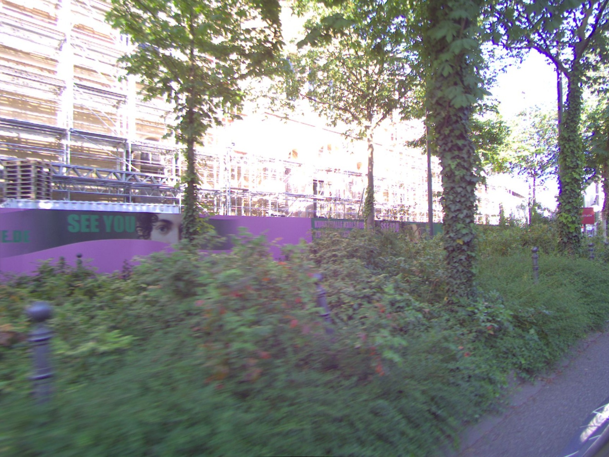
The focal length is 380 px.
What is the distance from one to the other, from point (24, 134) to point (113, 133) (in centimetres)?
381

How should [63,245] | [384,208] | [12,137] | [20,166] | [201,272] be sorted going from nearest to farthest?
[201,272] < [63,245] < [20,166] < [12,137] < [384,208]

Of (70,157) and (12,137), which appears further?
(70,157)

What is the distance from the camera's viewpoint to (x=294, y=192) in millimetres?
23472

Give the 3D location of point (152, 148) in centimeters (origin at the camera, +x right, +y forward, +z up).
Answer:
(-817, 2011, 412)

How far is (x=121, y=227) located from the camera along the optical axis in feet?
27.8

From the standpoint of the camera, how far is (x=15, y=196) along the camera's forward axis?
519 inches

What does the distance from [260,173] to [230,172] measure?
1.79 meters

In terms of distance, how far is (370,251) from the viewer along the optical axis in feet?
24.8

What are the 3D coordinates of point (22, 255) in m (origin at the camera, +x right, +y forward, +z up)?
(-5.46, 7.27, -0.50)

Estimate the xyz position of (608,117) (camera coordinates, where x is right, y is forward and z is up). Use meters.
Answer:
(10.52, 13.11, 3.69)

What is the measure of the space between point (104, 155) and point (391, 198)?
90.0 feet

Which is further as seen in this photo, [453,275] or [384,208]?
[384,208]

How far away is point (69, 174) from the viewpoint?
16.6 meters

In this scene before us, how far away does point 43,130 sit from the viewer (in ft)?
53.9

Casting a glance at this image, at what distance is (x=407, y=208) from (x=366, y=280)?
3928 mm

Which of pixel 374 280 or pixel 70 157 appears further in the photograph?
pixel 70 157

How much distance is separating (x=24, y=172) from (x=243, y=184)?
12.9 meters

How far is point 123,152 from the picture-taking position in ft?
66.7

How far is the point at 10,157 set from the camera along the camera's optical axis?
46.2 ft

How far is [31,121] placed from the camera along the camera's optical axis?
15026mm

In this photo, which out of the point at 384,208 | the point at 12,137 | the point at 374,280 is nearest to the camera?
the point at 374,280

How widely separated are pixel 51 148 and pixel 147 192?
22.0 ft
